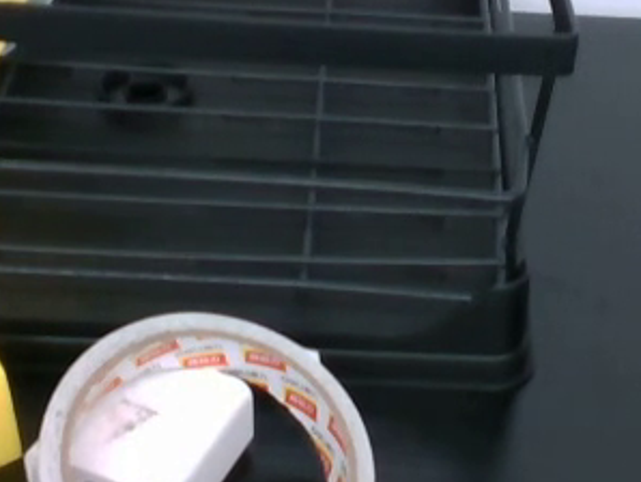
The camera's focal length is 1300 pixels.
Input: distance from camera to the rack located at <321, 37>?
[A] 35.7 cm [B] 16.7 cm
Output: A
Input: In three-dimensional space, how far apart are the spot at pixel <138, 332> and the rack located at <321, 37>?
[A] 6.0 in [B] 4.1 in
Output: B
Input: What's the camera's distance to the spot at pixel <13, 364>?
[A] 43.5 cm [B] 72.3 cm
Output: A
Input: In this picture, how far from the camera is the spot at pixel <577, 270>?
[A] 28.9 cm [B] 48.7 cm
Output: B
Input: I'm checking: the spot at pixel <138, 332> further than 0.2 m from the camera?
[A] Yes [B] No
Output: A
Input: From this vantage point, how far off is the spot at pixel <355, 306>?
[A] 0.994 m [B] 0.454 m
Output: B
